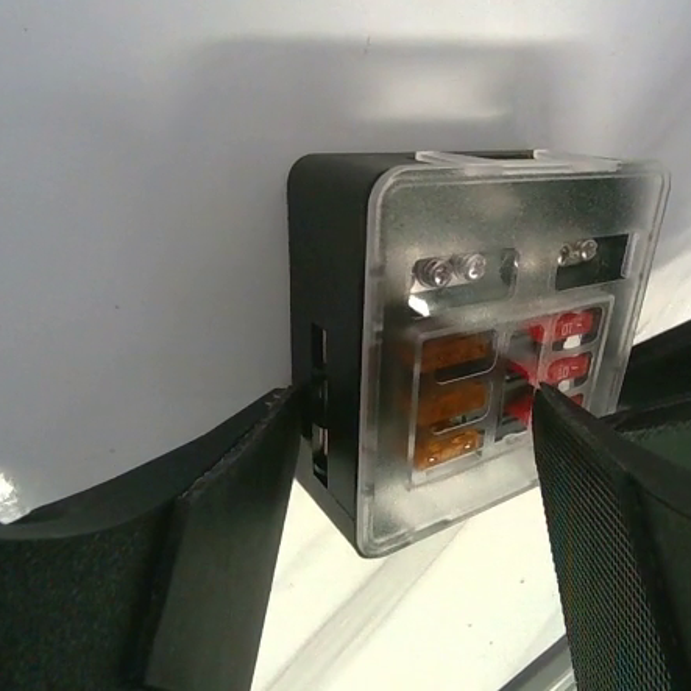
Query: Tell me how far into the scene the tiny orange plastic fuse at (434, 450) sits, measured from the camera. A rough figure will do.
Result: 137 mm
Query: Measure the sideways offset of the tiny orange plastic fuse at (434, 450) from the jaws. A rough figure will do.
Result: Right by 8 mm
